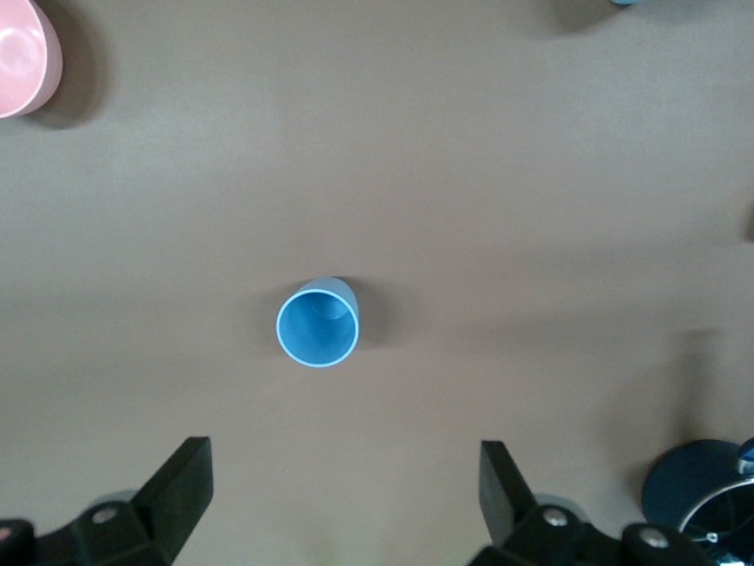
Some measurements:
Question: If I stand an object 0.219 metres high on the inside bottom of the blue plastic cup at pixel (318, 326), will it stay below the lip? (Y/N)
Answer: N

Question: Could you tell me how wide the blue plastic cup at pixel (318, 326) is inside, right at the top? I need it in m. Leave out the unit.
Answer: 0.070

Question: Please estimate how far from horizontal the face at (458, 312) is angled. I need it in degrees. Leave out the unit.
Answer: 0

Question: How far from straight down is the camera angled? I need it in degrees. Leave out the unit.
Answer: 15

